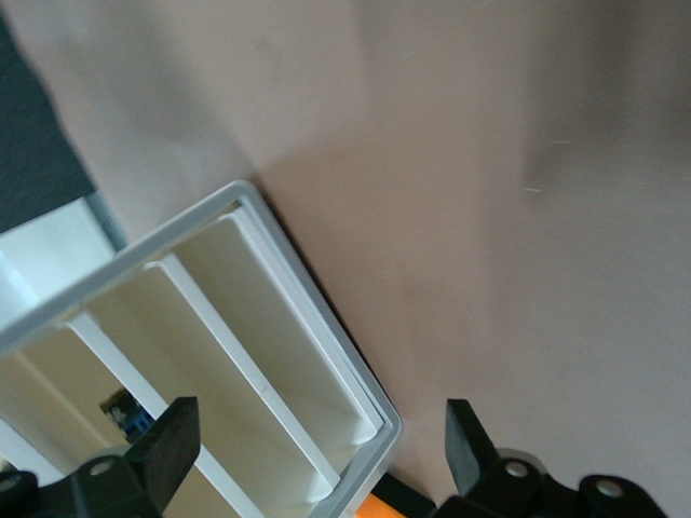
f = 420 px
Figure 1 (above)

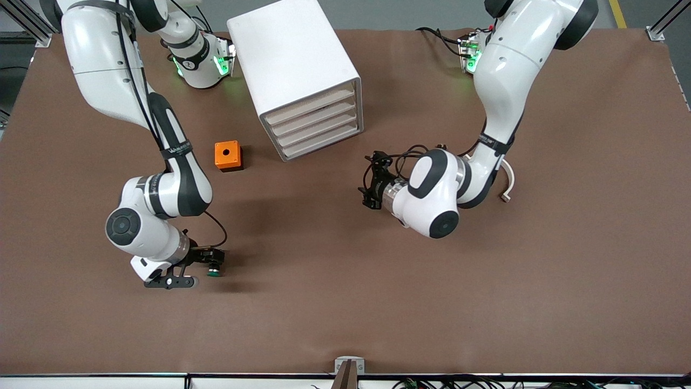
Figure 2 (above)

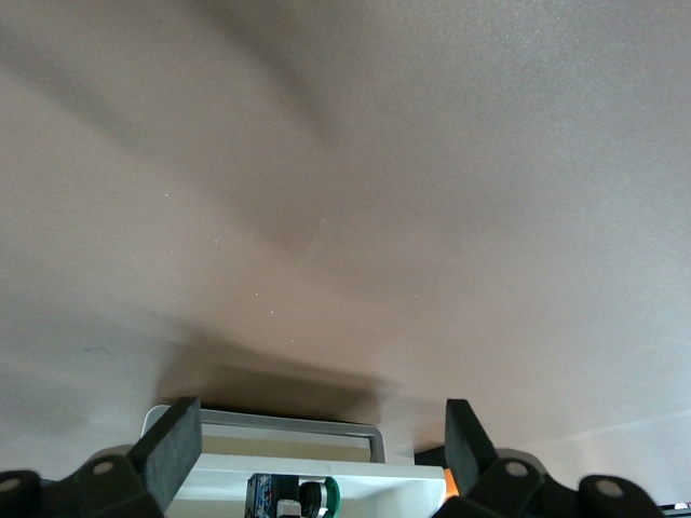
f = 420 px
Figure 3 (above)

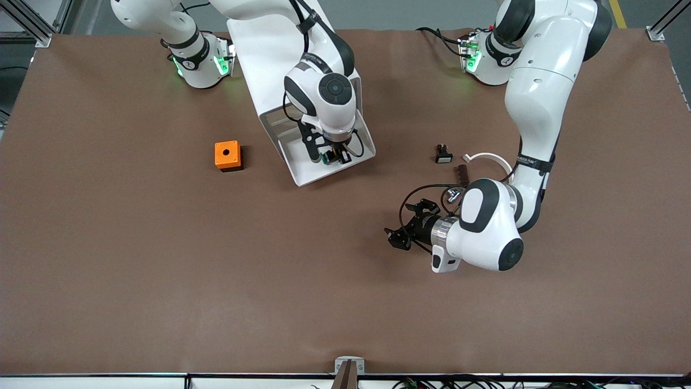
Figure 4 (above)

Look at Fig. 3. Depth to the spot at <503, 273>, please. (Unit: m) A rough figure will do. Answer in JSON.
{"answer_m": 0.29}
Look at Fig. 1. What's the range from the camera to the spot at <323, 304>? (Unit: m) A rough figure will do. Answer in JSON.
{"answer_m": 0.37}
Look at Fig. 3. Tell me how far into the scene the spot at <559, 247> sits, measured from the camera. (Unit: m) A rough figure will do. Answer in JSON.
{"answer_m": 0.27}
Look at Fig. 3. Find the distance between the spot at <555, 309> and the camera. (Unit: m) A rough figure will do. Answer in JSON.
{"answer_m": 0.33}
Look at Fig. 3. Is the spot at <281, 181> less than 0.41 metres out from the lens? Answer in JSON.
{"answer": true}
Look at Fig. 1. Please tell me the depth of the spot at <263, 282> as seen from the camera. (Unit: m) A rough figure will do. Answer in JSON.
{"answer_m": 0.37}
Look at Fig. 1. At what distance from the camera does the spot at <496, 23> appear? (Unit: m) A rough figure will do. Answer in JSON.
{"answer_m": 0.16}
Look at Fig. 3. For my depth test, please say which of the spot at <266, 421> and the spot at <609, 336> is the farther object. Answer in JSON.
{"answer": "spot at <266, 421>"}
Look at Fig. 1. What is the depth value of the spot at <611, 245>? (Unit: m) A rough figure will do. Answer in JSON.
{"answer_m": 0.18}
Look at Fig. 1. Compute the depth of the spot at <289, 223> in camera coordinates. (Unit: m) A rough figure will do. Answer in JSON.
{"answer_m": 0.35}
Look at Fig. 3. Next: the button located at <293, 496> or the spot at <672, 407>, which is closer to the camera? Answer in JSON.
{"answer": "button located at <293, 496>"}
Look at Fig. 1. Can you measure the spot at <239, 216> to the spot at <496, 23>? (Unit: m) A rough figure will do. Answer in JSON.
{"answer_m": 0.23}
